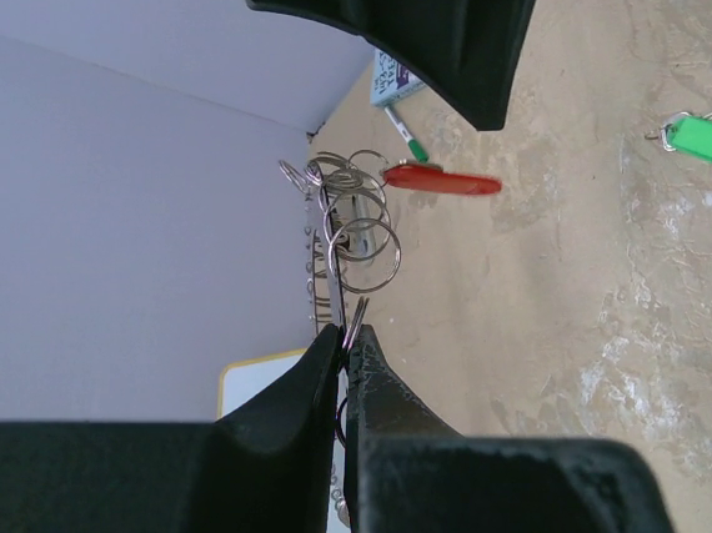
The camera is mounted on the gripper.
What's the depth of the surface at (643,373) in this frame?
30.8 cm
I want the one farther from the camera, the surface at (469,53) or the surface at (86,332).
the surface at (86,332)
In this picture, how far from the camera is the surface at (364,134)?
72.1 cm
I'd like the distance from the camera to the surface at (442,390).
47.9 cm
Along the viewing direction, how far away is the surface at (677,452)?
28.4 cm
